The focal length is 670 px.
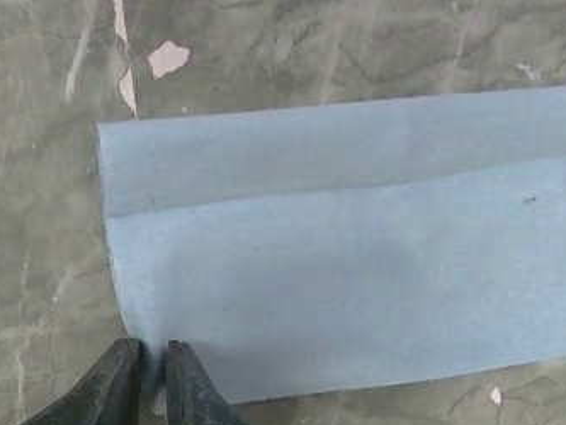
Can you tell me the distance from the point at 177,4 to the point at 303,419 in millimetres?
100

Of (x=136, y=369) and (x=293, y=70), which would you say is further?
(x=293, y=70)

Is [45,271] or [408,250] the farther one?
[408,250]

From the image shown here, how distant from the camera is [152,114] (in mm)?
144

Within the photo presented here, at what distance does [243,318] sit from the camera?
0.502 feet

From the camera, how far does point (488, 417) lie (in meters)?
0.178

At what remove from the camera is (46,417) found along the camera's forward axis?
0.295 feet

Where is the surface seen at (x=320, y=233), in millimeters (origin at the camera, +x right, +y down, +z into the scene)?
(8, 5, 156)

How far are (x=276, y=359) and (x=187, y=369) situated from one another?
45 millimetres

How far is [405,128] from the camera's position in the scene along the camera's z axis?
0.157 meters

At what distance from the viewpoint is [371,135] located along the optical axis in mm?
155

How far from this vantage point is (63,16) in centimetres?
13.6

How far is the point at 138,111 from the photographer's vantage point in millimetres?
143

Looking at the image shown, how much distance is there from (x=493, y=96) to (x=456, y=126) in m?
0.012

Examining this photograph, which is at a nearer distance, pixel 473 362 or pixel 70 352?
pixel 70 352

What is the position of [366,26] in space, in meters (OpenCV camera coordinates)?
(0.018, -0.041, 0.157)

